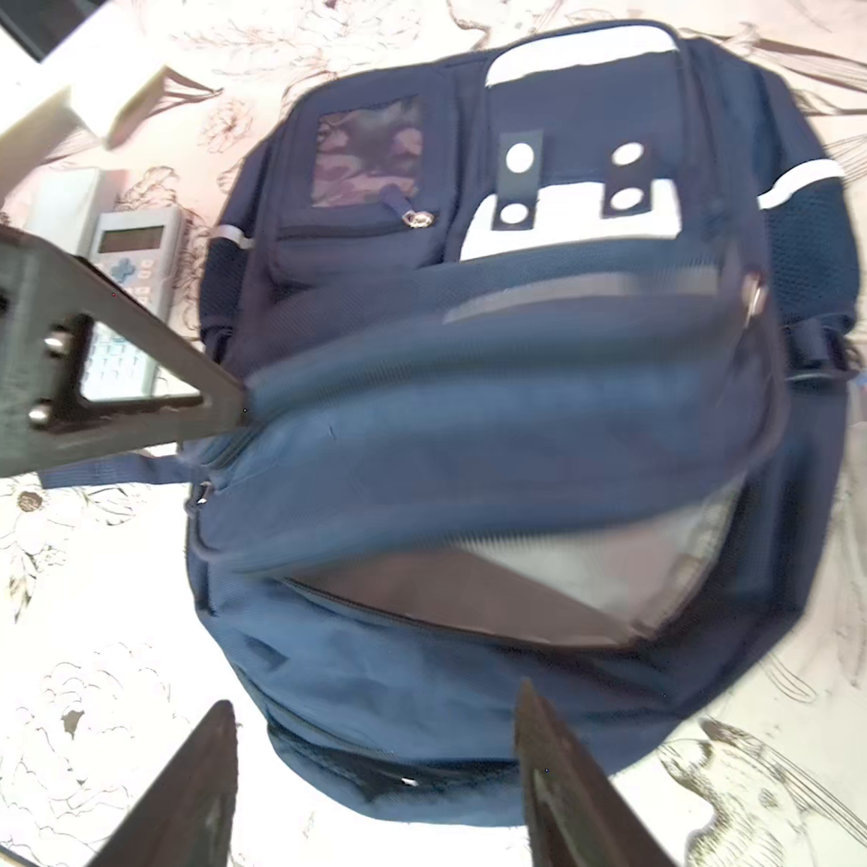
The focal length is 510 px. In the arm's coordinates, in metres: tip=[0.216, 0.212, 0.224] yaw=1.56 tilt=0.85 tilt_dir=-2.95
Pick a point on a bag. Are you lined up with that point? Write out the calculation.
Bag: at (486, 185)
Going straight down, the gripper lands at: (454, 670)
Error right in the image ≈ 0.041 m
Error up in the image ≈ 0.258 m
Image right, in the arm's axes = (cos(yaw), sin(yaw)) = (cos(1.56), sin(1.56)) = (0.011, 1.000)
Image up, in the arm's axes = (-sin(yaw), cos(yaw)) = (-1.000, 0.011)
Move = error right × image right + error up × image up = 0.041 × (0.011, 1.000) + 0.258 × (-1.000, 0.011) = (-0.258, 0.044) m
Target = tip + move = (0.216, 0.212) + (-0.258, 0.044) = (-0.042, 0.256) m
Length of the move = √((-0.258)² + 0.044²) = 0.262 m
Lined up (within 0.02 m)? 0.262 ≥ 0.02, so no
